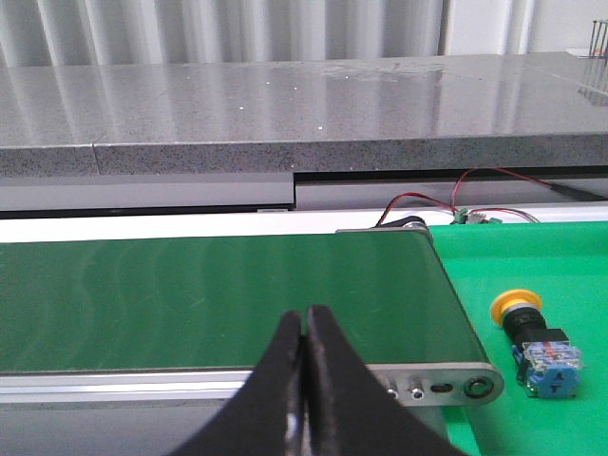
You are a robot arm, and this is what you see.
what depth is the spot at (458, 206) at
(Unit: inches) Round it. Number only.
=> 23
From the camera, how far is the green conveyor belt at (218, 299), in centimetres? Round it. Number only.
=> 32
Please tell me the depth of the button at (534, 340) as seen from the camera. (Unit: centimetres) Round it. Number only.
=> 32
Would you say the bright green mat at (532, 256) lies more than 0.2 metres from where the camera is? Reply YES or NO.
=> YES
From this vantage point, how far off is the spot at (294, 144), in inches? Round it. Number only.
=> 21
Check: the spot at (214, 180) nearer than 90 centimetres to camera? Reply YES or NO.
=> YES
